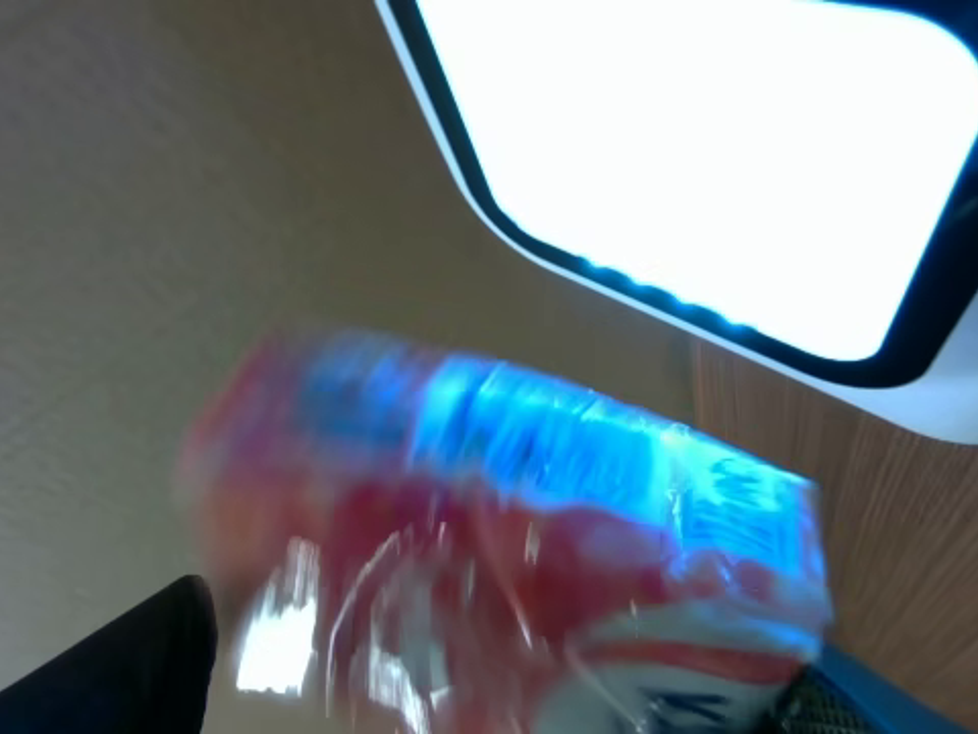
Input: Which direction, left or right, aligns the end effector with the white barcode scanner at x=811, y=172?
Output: Right.
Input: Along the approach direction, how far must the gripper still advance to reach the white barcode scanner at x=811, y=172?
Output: 0.9 cm.
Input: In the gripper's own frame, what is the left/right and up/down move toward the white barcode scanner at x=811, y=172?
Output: 4.2 cm to the right and 6.0 cm up.
